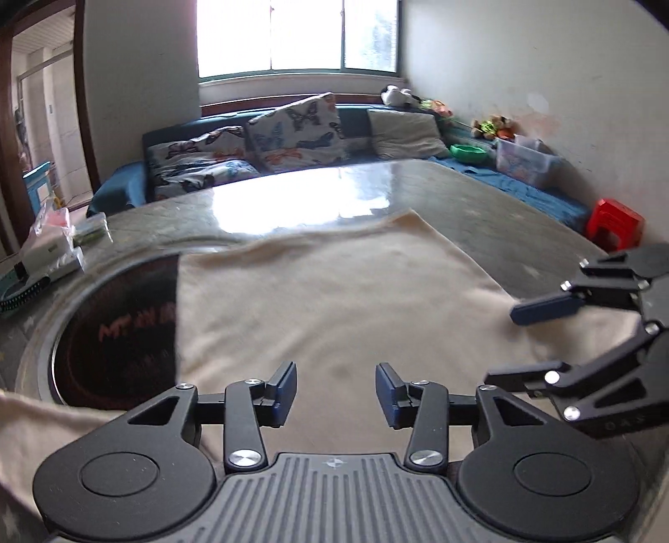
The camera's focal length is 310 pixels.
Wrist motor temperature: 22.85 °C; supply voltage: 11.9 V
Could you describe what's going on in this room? A dark gripper is held over a shiny table with a cream cloth spread across it, and another dark gripper reaches in from the right. Behind the table is a blue sofa with patterned cushions, under a bright window. Soft toys, a clear plastic box and a few other household things sit around the far side of the room.
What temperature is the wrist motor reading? 22.85 °C
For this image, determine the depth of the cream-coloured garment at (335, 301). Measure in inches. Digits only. 10.2
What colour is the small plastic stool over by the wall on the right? Red
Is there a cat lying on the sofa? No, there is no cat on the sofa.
